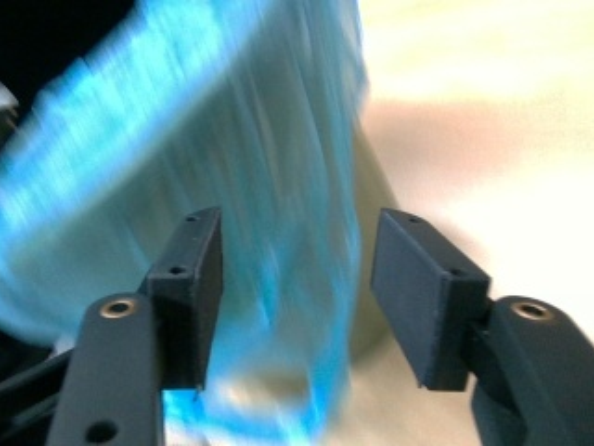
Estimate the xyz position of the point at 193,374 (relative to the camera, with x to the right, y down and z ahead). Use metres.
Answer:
(-0.019, 0.028, 0.074)

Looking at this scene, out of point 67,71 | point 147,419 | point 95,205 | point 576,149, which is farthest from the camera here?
point 67,71

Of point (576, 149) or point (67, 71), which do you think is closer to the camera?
point (576, 149)

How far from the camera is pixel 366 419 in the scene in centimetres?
24.3

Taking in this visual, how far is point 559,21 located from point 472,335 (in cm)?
39.8

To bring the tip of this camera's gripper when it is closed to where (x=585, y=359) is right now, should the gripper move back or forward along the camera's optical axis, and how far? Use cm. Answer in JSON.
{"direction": "back", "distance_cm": 5.1}

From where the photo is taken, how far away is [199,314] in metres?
0.07

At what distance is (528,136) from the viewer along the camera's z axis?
307 mm

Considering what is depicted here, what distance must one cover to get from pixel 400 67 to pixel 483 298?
1.426ft

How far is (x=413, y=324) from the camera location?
8.5 cm

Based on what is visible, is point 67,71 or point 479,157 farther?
point 67,71

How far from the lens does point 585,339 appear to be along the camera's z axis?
0.07 m

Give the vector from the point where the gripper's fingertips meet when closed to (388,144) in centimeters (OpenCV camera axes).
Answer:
(8.7, -8.1, 27.6)

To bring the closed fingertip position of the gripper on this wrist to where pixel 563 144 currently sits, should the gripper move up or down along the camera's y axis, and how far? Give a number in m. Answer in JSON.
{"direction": "up", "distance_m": 0.059}

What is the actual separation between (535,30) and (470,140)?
0.13 metres

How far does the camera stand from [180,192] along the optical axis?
148mm

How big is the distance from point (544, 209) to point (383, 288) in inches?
8.26

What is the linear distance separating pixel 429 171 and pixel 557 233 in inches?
4.26

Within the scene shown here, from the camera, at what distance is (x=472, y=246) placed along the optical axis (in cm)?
27.5

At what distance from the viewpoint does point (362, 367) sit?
0.27 metres

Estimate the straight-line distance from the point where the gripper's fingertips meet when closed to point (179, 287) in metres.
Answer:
0.05

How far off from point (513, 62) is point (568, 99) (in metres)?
0.08

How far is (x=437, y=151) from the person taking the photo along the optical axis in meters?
0.35

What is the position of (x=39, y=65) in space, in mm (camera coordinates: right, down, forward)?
(-655, -401, 966)

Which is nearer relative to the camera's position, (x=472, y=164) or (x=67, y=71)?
(x=472, y=164)

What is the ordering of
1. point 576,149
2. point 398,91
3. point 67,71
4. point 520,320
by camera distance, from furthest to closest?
point 67,71, point 398,91, point 576,149, point 520,320

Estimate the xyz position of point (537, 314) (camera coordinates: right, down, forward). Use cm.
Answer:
(4.1, 1.6, 7.2)
